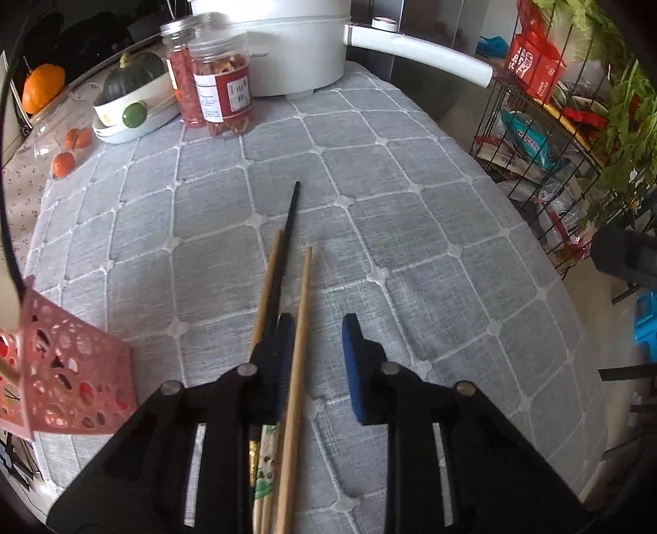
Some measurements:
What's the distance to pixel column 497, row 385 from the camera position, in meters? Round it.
About 0.13 meters.
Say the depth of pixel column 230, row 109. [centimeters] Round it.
About 21 centimeters.
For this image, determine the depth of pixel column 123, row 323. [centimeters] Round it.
About 15 centimeters.
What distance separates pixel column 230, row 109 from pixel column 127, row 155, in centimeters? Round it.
About 16 centimeters.
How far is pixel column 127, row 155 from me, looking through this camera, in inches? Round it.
About 9 inches.
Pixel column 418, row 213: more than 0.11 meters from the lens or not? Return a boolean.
True
